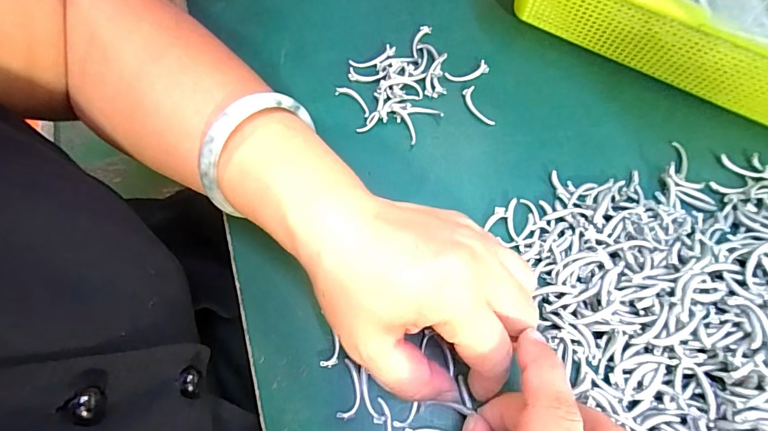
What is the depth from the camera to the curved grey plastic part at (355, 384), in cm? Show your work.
Edge pixels: (354, 364), (346, 419)
Physical span parallel to the image plane ≈ 2.8 cm
Span in the image = √((354 - 346)² + (419 - 364)²) = 56 px
Focal length ≈ 430 px
Distance = focal length · physical span / span in the image = 430 · 2.8 / 56 = 21.5 cm
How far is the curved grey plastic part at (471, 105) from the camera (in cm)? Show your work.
Edge pixels: (467, 87), (489, 125)
Physical span parallel to the image plane ≈ 2.9 cm
Span in the image = √((489 - 467)² + (125 - 87)²) = 44 px
Distance = focal length · physical span / span in the image = 430 · 2.9 / 44 = 28.3 cm
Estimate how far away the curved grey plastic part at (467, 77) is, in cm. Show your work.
Edge pixels: (447, 80), (488, 66)
Physical span parallel to the image plane ≈ 3.0 cm
Span in the image = √((488 - 447)² + (80 - 66)²) = 43 px
Distance = focal length · physical span / span in the image = 430 · 3.0 / 43 = 30.0 cm
